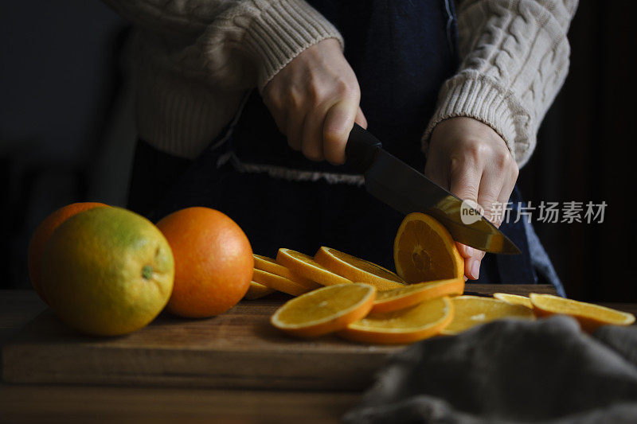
Estimate the distance between the camera and pixel 129,319.
[A] 3.560 meters
[B] 0.570 meters
[C] 1.933 meters
[D] 1.050 meters
B
Estimate, in the real 3D scene, the distance from pixel 236,55 to the orange at 107,271.
[A] 0.081 meters
[B] 0.326 meters
[C] 0.162 meters
B
I want to know how far the ribbed cuff at 485,110 is from the orange slice at 402,324.
[A] 0.254 meters
[B] 0.442 meters
[C] 0.146 meters
A
Compute the norm of the vector from pixel 165,134 to the knife at 420,194.
[A] 0.097 meters
[B] 0.321 meters
[C] 0.145 meters
[D] 0.215 meters
B
Tell me the distance from the viewpoint to pixel 236,55.
[A] 1.485 meters
[B] 0.817 meters
B
